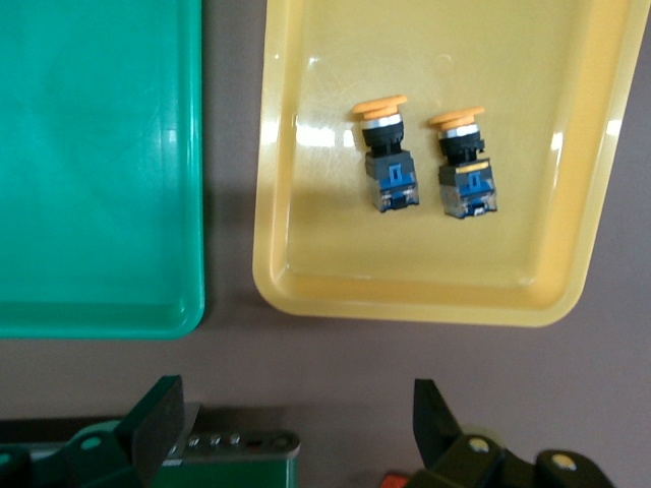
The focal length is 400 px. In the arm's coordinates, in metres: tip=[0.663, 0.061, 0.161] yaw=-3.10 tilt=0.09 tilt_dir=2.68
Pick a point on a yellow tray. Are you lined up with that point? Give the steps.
Yellow tray: at (547, 66)
Spot straight below the gripper: (297, 295)
Gap right in the picture ≈ 0.199 m
Gap up in the picture ≈ 0.174 m
Picture right, in the arm's axes = (cos(yaw), sin(yaw)) = (cos(-3.10), sin(-3.10)) = (-0.999, -0.042)
Picture up, in the arm's axes = (-sin(yaw), cos(yaw)) = (0.042, -0.999)
Move = gap right * picture right + gap up * picture up = 0.199 * (-0.999, -0.042) + 0.174 * (0.042, -0.999) = (-0.191, -0.182) m
Target = tip + move = (0.663, 0.061) + (-0.191, -0.182) = (0.472, -0.121) m
Distance to move = sqrt((-0.191)^2 + (-0.182)^2) = 0.264 m
Lined up (within 0.02 m)? 0.264 >= 0.02, so no
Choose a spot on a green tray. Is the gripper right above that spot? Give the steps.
Green tray: at (103, 234)
Spot straight below the gripper: (297, 295)
Gap right in the picture ≈ -0.148 m
Gap up in the picture ≈ 0.047 m
Picture right, in the arm's axes = (cos(yaw), sin(yaw)) = (cos(-3.10), sin(-3.10)) = (-0.999, -0.042)
Picture up, in the arm's axes = (-sin(yaw), cos(yaw)) = (0.042, -0.999)
Move = gap right * picture right + gap up * picture up = -0.148 * (-0.999, -0.042) + 0.047 * (0.042, -0.999) = (0.150, -0.041) m
Target = tip + move = (0.663, 0.061) + (0.150, -0.041) = (0.813, 0.020) m
Distance to move = sqrt(0.150^2 + (-0.041)^2) = 0.156 m
Lined up (within 0.02 m)? 0.156 >= 0.02, so no
